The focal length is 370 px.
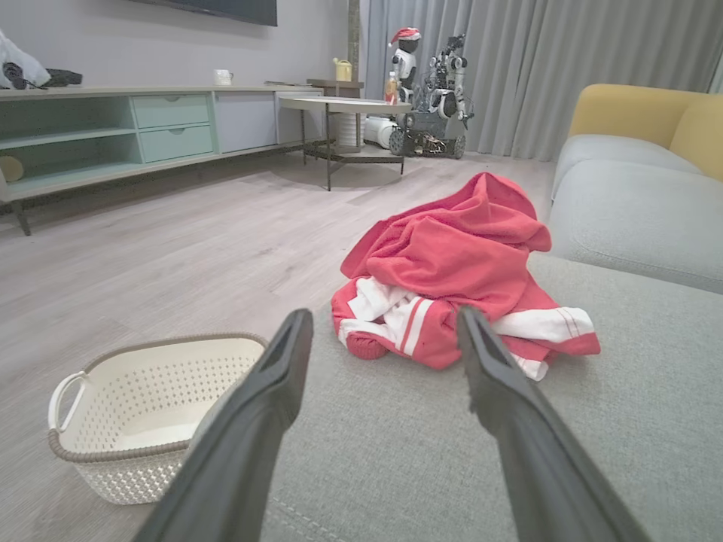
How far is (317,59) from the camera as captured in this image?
3.20 metres

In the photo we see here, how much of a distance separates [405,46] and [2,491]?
3.84 meters

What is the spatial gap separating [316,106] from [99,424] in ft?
5.92

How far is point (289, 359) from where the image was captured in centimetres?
8.5

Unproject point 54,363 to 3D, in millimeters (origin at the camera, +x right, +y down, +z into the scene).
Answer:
(-678, 204, 818)

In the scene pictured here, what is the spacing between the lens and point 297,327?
95mm

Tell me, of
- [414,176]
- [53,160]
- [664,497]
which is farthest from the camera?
[414,176]

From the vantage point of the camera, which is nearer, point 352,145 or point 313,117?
point 313,117

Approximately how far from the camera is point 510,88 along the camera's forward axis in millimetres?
3347

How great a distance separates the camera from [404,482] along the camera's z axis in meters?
0.22

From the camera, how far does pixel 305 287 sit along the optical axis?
1.15 m

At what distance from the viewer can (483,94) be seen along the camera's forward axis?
3.47 meters

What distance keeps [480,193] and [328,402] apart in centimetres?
21.0

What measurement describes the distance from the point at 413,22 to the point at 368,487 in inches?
165.44

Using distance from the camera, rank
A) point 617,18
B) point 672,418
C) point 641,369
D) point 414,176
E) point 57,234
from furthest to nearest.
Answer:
point 617,18 > point 414,176 > point 57,234 > point 641,369 > point 672,418

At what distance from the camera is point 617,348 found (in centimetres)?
30.6

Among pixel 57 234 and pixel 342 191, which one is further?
pixel 342 191

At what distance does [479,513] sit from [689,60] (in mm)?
3925

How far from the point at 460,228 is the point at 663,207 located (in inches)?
30.13

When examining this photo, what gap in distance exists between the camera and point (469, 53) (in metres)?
3.41

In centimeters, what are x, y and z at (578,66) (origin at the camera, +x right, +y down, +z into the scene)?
(184.4, -174.2, 303.7)

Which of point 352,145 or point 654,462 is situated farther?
point 352,145

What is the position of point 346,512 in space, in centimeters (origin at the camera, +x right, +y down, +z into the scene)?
(-0.9, 14.3, 21.0)
